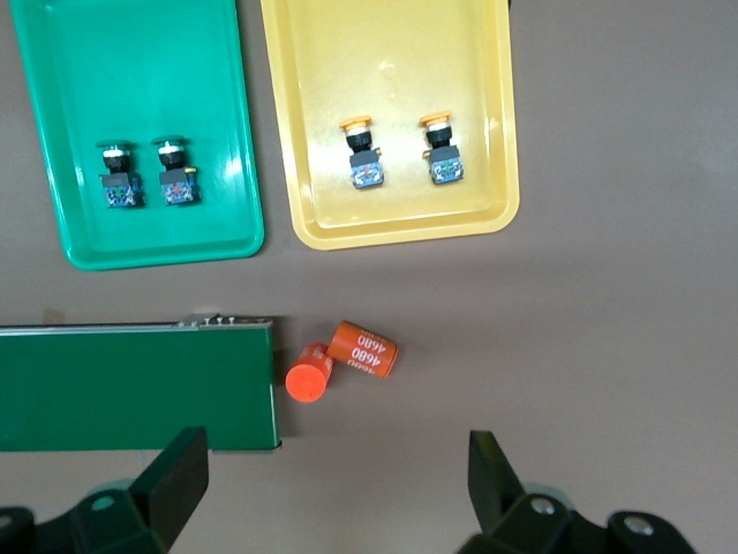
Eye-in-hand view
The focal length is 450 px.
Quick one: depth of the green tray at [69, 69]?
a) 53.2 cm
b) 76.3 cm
a) 53.2 cm

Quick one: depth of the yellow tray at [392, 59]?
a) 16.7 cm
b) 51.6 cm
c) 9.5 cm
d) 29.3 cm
b) 51.6 cm

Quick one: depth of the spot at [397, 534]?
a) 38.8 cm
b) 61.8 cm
b) 61.8 cm

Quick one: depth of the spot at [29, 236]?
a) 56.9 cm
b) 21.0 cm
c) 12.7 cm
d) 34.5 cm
a) 56.9 cm

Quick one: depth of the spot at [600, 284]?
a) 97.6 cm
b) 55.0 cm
b) 55.0 cm

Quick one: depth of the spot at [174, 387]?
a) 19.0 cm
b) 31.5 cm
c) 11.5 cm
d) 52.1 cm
d) 52.1 cm

